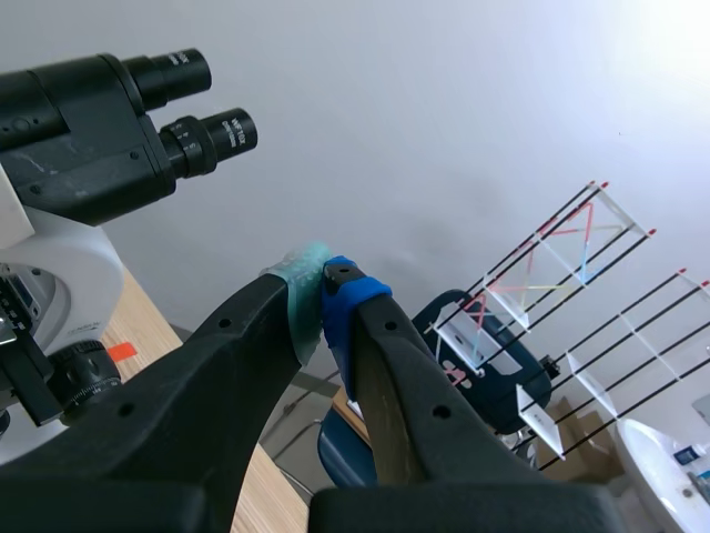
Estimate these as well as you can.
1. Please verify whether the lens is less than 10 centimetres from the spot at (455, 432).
yes
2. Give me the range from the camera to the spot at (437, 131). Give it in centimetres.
approximately 117.1 centimetres
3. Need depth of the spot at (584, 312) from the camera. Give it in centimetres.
approximately 160.5 centimetres
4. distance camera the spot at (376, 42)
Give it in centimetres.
approximately 101.9 centimetres
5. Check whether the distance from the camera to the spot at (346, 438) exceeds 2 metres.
no
